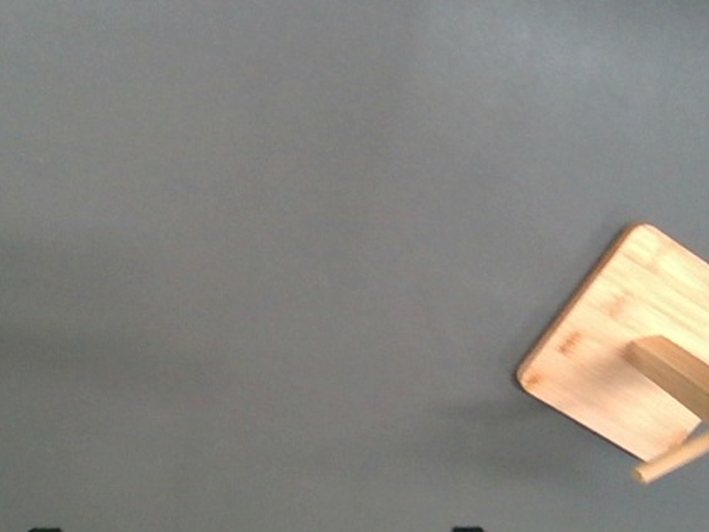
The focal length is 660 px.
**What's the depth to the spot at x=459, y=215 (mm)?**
approximately 517 mm

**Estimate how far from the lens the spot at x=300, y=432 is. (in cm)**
approximately 54.7 cm

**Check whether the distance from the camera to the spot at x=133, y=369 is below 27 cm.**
no

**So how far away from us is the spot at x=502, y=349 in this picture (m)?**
approximately 0.549 m

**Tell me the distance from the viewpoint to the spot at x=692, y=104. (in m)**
approximately 0.517 m

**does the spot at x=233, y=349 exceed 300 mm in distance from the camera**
yes

